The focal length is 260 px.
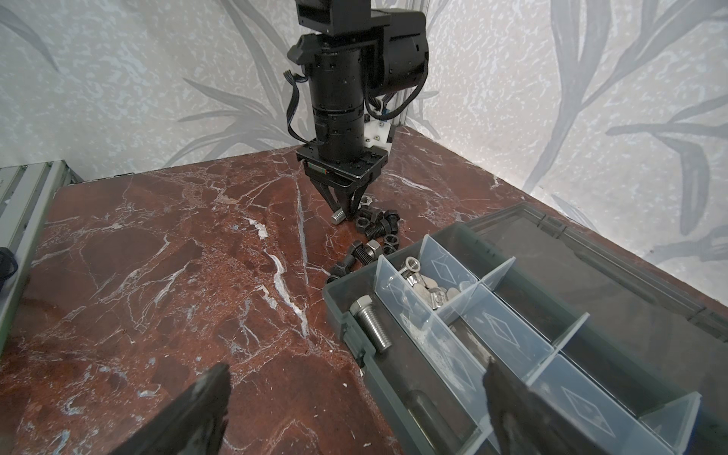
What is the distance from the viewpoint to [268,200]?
40.5cm

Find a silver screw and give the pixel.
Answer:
[369, 325]

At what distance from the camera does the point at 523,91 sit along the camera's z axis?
1.583 feet

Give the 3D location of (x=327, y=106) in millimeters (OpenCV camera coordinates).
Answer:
(-27, -114, 256)

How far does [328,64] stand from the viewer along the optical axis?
23.1cm

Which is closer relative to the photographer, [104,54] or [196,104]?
[104,54]

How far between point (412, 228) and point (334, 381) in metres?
0.23

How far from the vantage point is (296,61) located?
0.750 ft

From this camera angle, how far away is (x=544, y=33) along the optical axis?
43.5 cm

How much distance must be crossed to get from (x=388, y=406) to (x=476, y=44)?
2.070 feet

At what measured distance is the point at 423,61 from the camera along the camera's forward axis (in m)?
0.27

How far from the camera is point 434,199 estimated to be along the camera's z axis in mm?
450

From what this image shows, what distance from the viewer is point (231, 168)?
46.3 centimetres

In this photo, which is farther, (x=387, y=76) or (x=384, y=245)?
(x=384, y=245)

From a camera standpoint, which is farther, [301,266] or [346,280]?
[301,266]

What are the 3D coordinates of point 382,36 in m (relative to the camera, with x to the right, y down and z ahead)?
(0.027, -0.168, 0.240)

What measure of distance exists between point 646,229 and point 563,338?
1.133 ft

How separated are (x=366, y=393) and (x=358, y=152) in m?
0.23
